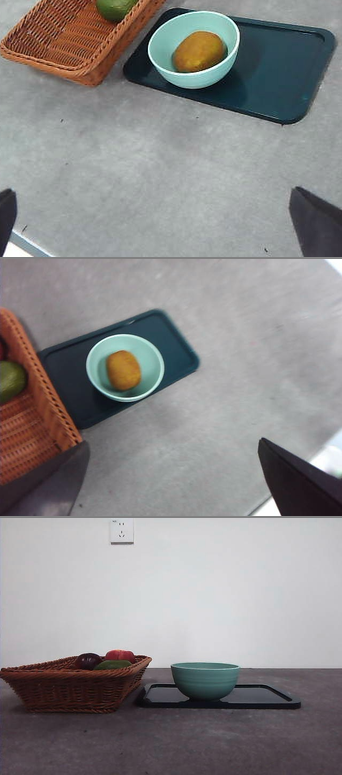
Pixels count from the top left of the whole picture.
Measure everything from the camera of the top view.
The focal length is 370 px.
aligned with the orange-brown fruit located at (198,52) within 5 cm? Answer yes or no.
no

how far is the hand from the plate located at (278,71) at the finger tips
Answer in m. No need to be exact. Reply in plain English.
The straight-line distance between the gripper tips and the plate located at (278,71) is 0.41 m.

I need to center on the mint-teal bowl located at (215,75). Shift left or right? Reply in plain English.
To reach the mint-teal bowl located at (215,75), the hand has to go right.

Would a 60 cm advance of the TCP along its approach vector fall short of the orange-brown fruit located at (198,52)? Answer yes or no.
no

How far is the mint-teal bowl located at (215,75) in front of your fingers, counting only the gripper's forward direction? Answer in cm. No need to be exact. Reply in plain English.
The approach depth from the fingertips to the mint-teal bowl located at (215,75) is about 33 cm.

